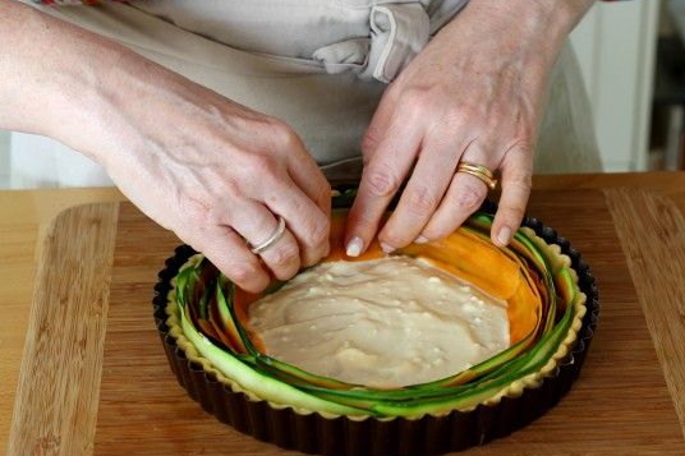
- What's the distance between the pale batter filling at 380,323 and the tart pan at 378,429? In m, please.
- 0.092 metres
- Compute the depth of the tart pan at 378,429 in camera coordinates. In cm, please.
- 91.4 centimetres
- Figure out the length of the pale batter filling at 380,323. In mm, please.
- 137 millimetres
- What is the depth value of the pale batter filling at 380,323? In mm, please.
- 992 millimetres
